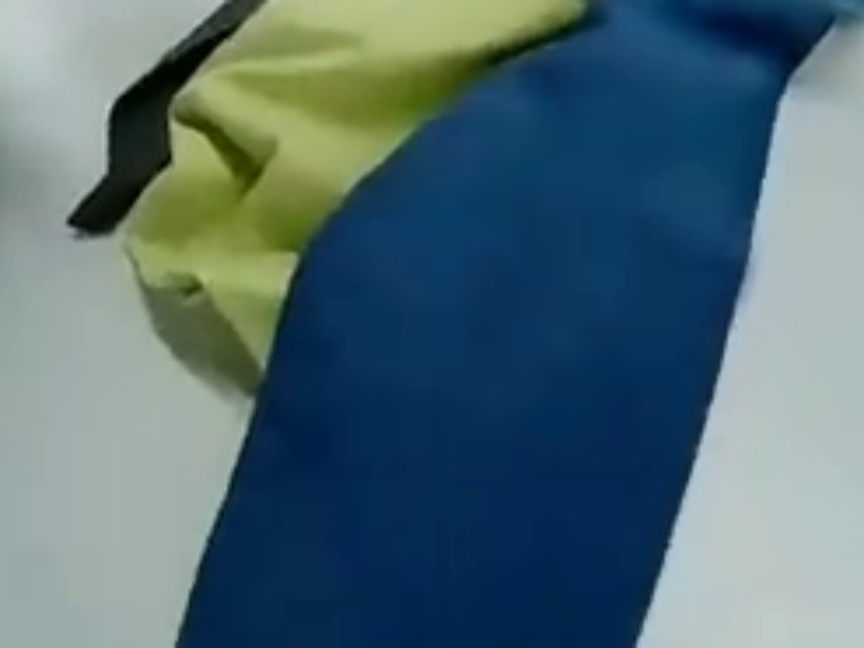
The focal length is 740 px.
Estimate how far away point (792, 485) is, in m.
0.14
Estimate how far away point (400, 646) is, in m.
0.12
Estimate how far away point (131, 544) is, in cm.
14.2
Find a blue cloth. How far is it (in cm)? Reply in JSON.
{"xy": [449, 513], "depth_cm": 13.5}
